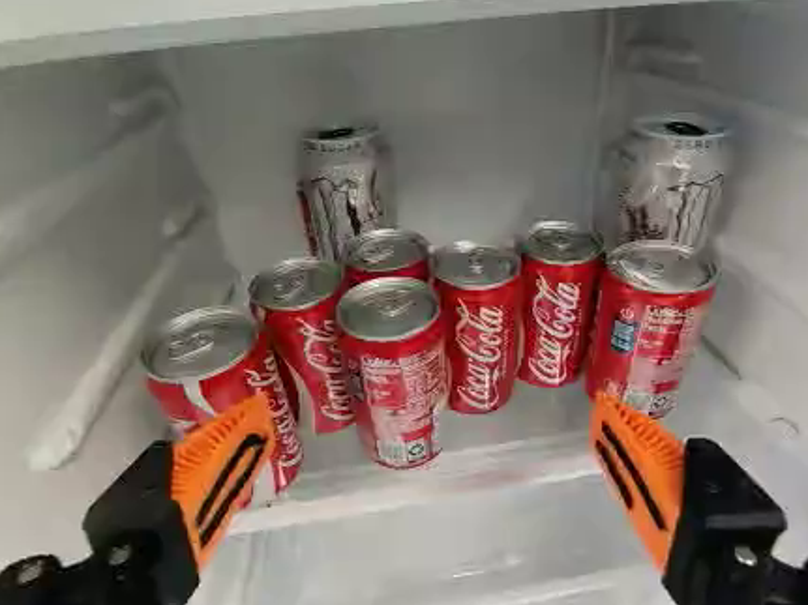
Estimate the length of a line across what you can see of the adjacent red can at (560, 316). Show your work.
Physical span ≈ 11.1 cm
Edge pixels: (560, 221), (560, 386)
Apparent span = 386 - 221 = 165 px
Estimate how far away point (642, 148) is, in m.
0.27
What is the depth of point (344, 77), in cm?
37.8
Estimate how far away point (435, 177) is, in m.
0.43
